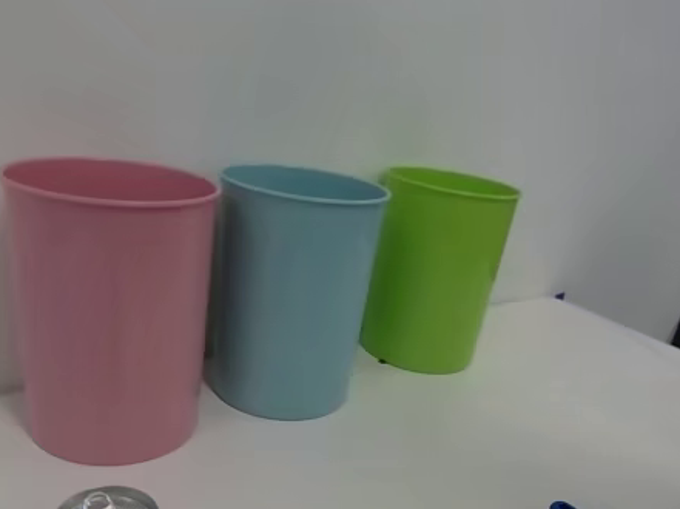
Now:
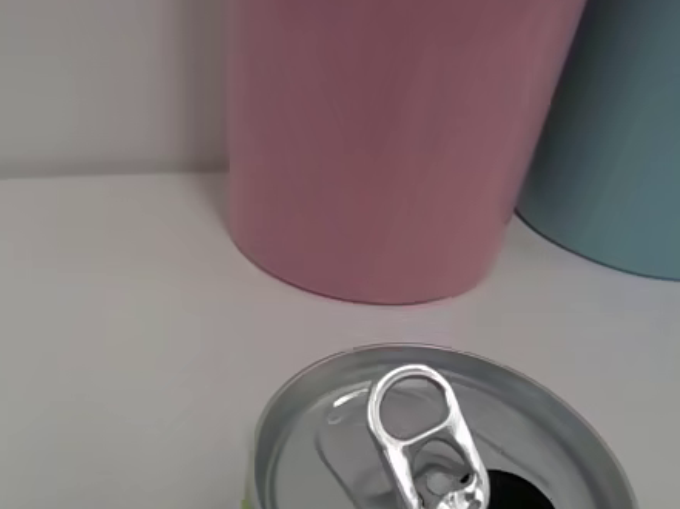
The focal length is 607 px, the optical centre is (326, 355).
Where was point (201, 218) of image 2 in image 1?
[8, 426]
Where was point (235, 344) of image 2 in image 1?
[39, 501]
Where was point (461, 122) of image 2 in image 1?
[150, 368]
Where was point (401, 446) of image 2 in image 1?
out of view
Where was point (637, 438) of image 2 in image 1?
out of view
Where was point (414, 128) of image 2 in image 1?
[126, 374]
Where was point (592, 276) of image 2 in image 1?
[255, 425]
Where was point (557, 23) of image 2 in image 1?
[190, 318]
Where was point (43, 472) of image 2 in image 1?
out of view
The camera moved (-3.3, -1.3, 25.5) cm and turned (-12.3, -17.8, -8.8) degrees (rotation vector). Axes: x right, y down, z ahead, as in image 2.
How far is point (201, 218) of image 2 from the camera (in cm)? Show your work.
In image 1: (8, 426)
Lens distortion: small
Corrected for the turn = (8, 426) rotated by (12.3, 17.8, 8.8) degrees = (223, 263)
Parallax in y = 263 - 218 = 45 px
Pixels from centre = 263 - 355 = -92 px
Depth = (focal length * move down - pixels from centre * move ahead) / parallax = (607 * (-1.3) - (-92) * 25.5) / 45 = (-789.1 - (-2346)) / 45 = 1556.9 / 45 = 34.6 cm
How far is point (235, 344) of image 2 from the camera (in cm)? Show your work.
In image 1: (39, 501)
Lens distortion: small
Corrected for the turn = (39, 501) rotated by (12.3, 17.8, 8.8) degrees = (242, 334)
Parallax in y = 334 - 344 = -10 px
Pixels from centre = 334 - 355 = -21 px
Depth = (focal length * move down - pixels from centre * move ahead) / parallax = (607 * (-1.3) - (-21) * 25.5) / (-10) = (-789.1 - (-535.5)) / (-10) = -253.6 / (-10) = 25.4 cm
